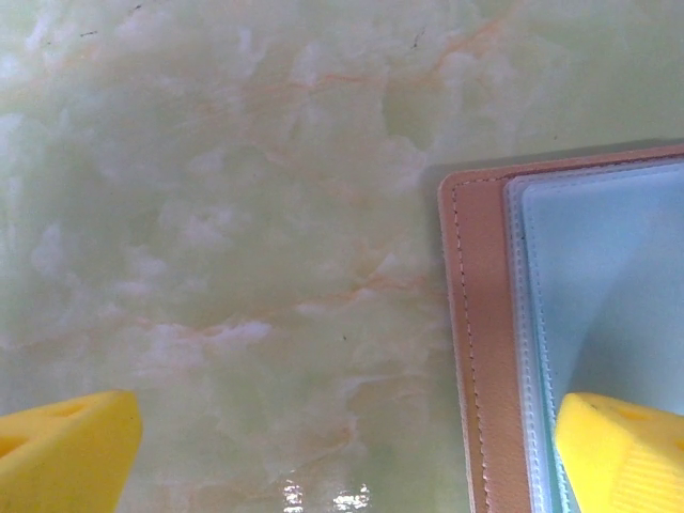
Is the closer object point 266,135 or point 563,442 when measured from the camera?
point 563,442

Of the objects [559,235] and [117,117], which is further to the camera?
[117,117]

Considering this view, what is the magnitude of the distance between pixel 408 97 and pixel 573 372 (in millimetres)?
81

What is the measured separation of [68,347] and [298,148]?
0.089 meters

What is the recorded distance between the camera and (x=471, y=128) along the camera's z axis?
0.358 ft

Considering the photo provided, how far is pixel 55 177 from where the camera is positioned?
12.5 centimetres

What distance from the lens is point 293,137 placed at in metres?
0.116

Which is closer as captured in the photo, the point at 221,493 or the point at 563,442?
the point at 563,442

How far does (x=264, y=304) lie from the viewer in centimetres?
11.4

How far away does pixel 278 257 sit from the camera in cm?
11.4

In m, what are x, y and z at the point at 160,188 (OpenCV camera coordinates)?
(-0.052, -0.019, 0.120)

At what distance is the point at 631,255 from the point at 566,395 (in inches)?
1.52

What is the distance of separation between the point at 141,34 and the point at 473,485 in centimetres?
15.6

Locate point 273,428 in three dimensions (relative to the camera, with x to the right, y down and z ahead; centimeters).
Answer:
(-1.9, 4.6, 11.2)

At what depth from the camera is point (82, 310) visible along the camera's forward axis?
0.122 meters

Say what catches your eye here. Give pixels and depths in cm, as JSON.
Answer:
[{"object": "table", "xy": [214, 214], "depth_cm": 11.7}]

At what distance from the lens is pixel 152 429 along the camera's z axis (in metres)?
0.117

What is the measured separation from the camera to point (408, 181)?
111 millimetres
